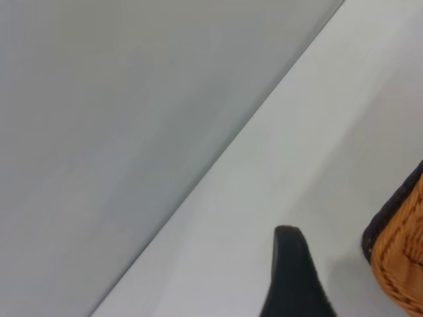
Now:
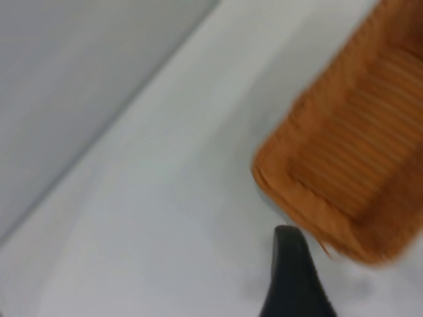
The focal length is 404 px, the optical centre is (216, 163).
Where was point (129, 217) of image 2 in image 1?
[215, 294]
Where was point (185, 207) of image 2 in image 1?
hidden
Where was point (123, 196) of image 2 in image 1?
[209, 269]
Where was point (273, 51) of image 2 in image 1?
[372, 104]
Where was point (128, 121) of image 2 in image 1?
[211, 185]
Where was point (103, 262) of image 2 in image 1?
out of view
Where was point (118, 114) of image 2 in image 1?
[200, 178]
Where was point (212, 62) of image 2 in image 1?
[300, 118]
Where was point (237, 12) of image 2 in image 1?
[326, 62]
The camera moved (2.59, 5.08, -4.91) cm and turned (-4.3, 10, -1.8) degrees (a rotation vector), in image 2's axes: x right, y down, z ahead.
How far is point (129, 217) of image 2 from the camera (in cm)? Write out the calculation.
Match in image 1: (215, 294)
Lens distortion: small
Without the rotation = (215, 294) rotated by (4.3, -10, 1.8) degrees = (141, 262)
Parallax in y = 262 - 217 = 45 px
Pixels from centre = 262 - 163 = 99 px
Depth = (focal length * move down - pixels from centre * move ahead) / parallax = (404 * 5.08 - 99 * (-4.91)) / 45 = (2052.32 - (-486.09)) / 45 = 2538.41 / 45 = 56.4 cm
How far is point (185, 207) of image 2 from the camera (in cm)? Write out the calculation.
Match in image 1: hidden, so can't triangulate
Depth ~ 55.5 cm
